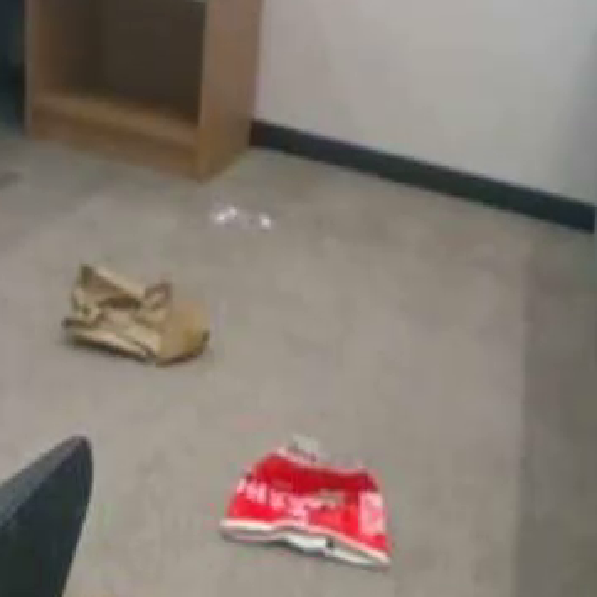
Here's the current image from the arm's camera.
[request] What is the real-world size of the red packet at (293,500) at its longest?
[reply] 15.4 centimetres
[request] What's the distance from my viewpoint to the red packet at (293,500)?
[reply] 84.7 centimetres
